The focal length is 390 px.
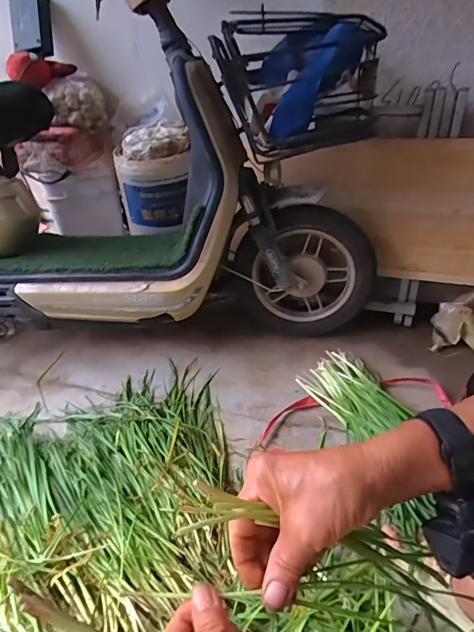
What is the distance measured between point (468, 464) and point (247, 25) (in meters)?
0.90

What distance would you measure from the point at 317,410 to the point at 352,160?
1.940 feet

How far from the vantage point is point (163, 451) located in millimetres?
832

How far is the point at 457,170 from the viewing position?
931 millimetres

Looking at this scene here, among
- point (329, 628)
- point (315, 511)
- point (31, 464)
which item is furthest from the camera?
point (31, 464)

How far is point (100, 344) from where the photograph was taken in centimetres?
116.4

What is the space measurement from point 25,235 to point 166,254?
1.296 ft

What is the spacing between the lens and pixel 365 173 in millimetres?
973

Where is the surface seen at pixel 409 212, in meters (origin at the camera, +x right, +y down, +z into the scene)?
(0.447, -0.270, 1.024)

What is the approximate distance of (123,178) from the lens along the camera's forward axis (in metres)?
1.14

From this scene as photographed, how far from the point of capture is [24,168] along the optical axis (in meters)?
1.15

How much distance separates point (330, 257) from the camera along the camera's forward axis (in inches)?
40.53

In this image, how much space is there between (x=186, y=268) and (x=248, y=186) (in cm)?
23.8

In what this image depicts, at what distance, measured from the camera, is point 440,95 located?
0.93 m

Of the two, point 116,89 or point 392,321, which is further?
point 116,89

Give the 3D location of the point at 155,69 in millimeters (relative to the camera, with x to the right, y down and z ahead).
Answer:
(-243, -731, 1160)

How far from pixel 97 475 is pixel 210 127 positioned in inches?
29.10

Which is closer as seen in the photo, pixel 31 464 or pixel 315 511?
pixel 315 511

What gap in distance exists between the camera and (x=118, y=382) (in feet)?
3.41

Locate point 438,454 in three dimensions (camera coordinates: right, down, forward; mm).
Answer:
(137, 94, 270)

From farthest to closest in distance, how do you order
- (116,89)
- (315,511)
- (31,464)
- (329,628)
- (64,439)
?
(116,89)
(64,439)
(31,464)
(329,628)
(315,511)

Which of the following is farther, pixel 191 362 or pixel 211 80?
pixel 191 362

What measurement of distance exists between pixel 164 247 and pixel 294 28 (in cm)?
53.7
